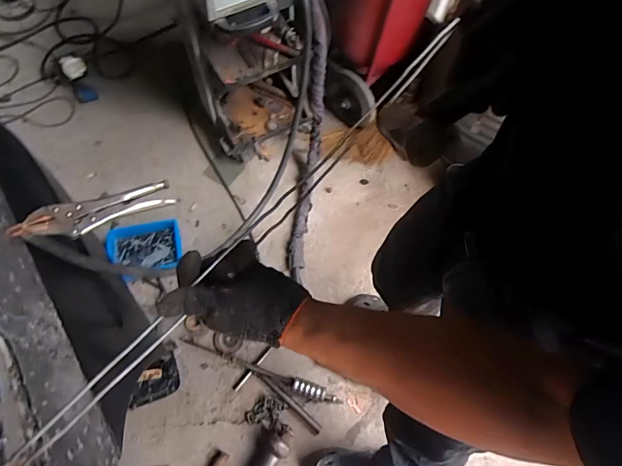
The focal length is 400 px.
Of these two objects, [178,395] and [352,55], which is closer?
[178,395]

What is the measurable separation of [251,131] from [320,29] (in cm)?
53.8

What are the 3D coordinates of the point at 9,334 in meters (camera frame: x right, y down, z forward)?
(-0.349, 0.118, 0.457)

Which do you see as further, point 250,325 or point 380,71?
point 380,71

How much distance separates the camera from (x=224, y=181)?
1.489 m

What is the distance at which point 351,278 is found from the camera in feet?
4.485

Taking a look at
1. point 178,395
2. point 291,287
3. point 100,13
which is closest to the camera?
point 291,287

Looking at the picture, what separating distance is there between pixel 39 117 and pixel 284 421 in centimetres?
147.1

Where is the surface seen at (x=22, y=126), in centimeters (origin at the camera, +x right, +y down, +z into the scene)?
(-112.7, -41.8, 153.6)

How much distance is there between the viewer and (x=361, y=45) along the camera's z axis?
1385mm

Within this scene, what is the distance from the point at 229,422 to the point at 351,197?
85.4 centimetres

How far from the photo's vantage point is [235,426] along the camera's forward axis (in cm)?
118.7

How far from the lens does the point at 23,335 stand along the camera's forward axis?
0.472 metres

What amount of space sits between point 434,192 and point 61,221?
1.817 feet

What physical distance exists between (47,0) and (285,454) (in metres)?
2.152

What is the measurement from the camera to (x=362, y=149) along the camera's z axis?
1.542 metres

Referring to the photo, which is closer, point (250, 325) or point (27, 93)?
point (250, 325)

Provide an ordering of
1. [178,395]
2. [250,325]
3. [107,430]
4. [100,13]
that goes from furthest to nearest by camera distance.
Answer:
[100,13] > [178,395] > [107,430] > [250,325]

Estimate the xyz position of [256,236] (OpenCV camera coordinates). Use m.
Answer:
(-0.196, 0.013, 1.422)

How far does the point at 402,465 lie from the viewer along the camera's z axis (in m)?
0.792

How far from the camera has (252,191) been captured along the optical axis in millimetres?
1487

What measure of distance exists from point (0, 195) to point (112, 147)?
0.961 m

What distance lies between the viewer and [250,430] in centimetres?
117.6
